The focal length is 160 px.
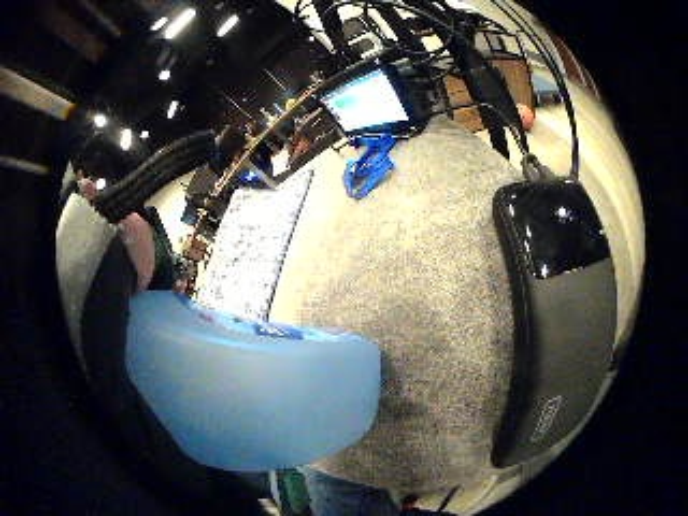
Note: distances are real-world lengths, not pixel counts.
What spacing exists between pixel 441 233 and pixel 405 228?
0.039m

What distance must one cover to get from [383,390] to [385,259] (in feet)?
0.404

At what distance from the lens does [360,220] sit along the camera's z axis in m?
0.216

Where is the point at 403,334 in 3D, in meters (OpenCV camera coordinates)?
(0.045, 0.071, 0.121)

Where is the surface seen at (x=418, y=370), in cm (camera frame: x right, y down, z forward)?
(5.3, 9.4, 9.9)

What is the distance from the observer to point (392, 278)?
0.151 meters

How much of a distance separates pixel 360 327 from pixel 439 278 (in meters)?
0.086

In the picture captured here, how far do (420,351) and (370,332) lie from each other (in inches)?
1.89

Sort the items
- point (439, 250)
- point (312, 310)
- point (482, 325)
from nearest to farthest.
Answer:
point (482, 325) → point (439, 250) → point (312, 310)

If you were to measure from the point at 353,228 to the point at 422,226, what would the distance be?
0.090 metres

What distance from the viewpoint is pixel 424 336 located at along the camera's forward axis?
0.362 feet

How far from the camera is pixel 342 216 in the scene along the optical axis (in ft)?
0.793

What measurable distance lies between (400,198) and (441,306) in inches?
5.21

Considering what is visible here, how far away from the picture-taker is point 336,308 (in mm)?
173

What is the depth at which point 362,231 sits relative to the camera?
0.203m

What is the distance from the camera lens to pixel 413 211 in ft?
0.560

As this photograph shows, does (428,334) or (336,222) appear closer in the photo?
(428,334)

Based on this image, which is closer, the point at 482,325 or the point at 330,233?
the point at 482,325

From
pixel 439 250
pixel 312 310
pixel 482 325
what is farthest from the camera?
pixel 312 310

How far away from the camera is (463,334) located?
0.094 m

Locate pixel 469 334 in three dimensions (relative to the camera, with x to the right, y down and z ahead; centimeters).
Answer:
(8.8, 6.2, 9.1)

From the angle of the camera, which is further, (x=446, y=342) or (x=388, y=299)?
(x=388, y=299)

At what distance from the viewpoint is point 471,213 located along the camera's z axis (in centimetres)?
12.9
